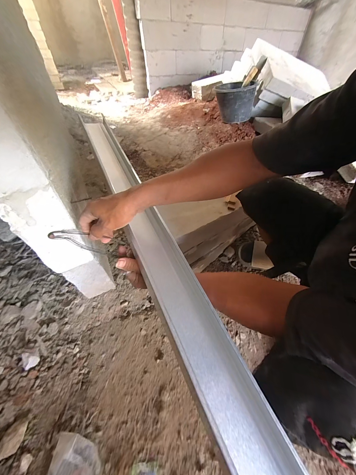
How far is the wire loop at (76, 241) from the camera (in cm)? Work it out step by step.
Edge pixels: (47, 234), (119, 256)
Real span ≈ 14.0 cm
Span in pixels = √((119 - 47)² + (256 - 234)²) = 75 px
Focal length ≈ 180 px
Depth = focal length · real span / span in pixels = 180 · 14.0 / 75 = 33.6 cm
